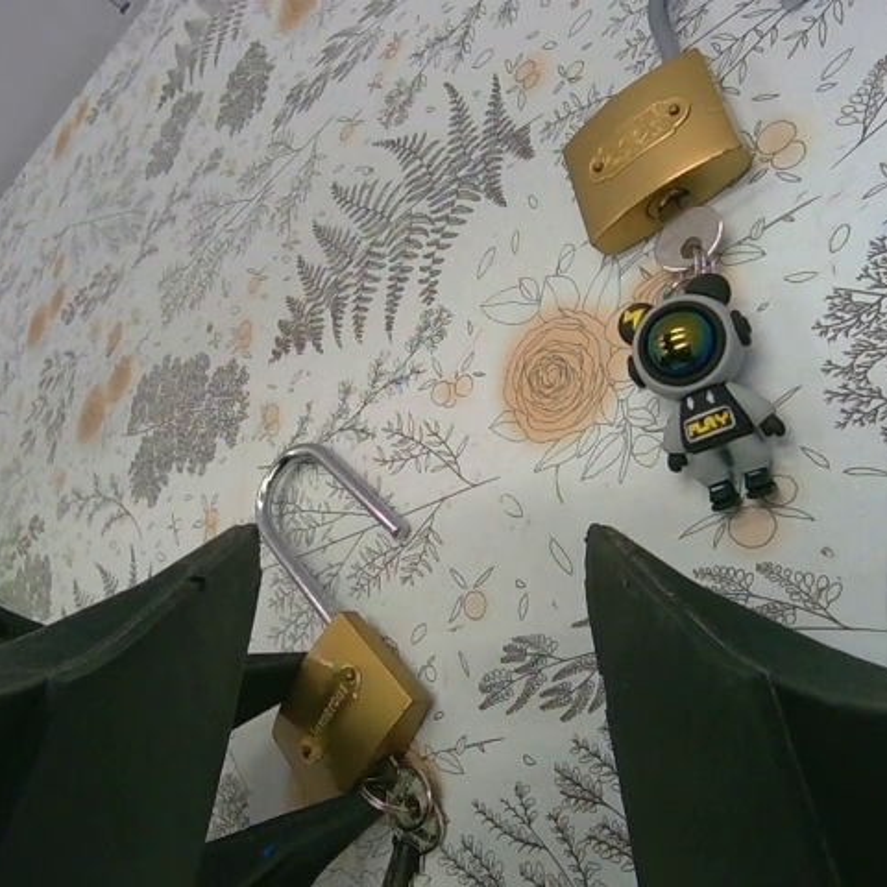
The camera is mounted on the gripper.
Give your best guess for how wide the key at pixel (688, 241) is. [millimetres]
17 mm
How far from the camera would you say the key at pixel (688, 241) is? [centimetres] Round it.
20 cm
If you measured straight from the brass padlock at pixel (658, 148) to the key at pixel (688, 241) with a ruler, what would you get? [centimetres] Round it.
3 cm
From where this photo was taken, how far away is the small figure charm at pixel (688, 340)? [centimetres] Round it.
18 cm
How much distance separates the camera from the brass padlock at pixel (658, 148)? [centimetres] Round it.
20 cm
